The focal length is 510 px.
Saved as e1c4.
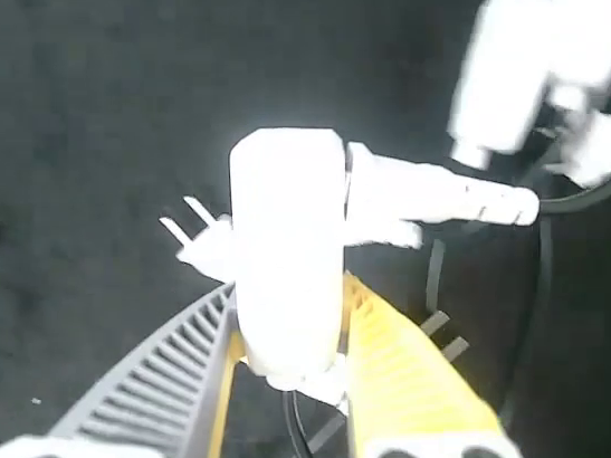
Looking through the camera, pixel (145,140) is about 21 cm away.
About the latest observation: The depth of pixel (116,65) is 20 cm.
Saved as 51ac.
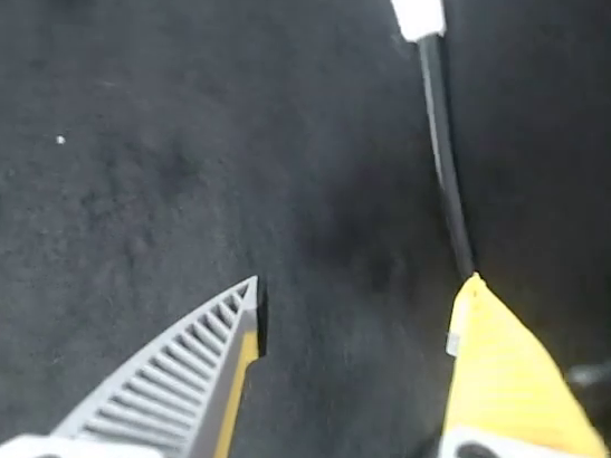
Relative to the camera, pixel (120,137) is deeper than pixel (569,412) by 6 cm.
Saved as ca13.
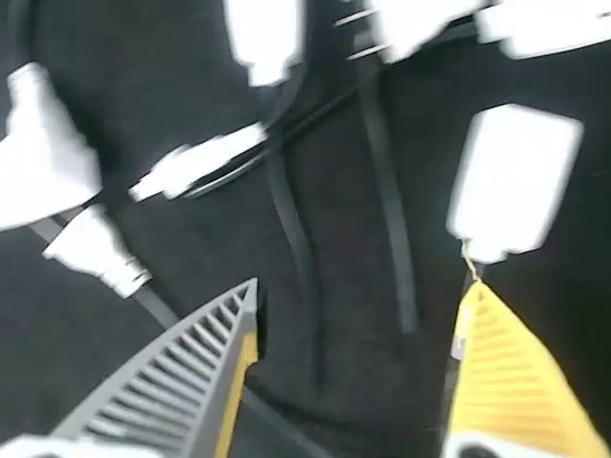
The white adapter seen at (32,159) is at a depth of 18 cm.
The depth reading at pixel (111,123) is 22 cm.
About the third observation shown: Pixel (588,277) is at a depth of 21 cm.
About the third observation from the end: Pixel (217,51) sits 20 cm from the camera.
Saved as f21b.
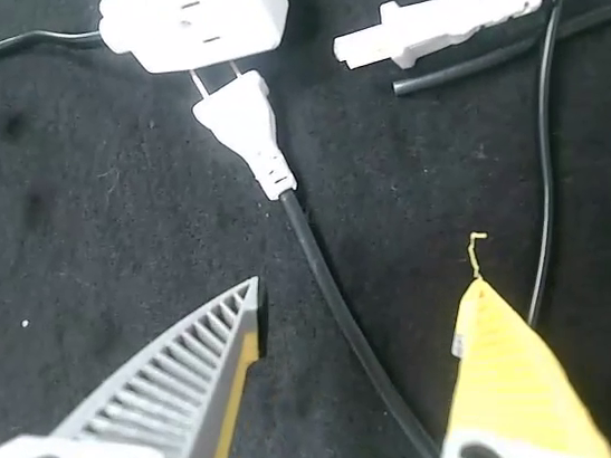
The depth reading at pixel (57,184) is 18 cm.
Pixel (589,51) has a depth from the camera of 14 cm.
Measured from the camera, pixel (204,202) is 17 cm away.
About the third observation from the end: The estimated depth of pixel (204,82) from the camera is 13 cm.
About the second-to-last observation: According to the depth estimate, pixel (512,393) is 9 cm from the camera.
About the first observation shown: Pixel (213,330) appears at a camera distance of 11 cm.
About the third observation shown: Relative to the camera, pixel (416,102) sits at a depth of 20 cm.
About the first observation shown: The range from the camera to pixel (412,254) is 21 cm.
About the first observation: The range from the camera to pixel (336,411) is 21 cm.
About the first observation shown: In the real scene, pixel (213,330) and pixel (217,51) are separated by 13 cm, point to point.
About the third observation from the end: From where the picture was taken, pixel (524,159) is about 13 cm away.
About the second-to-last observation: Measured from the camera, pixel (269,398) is 22 cm away.
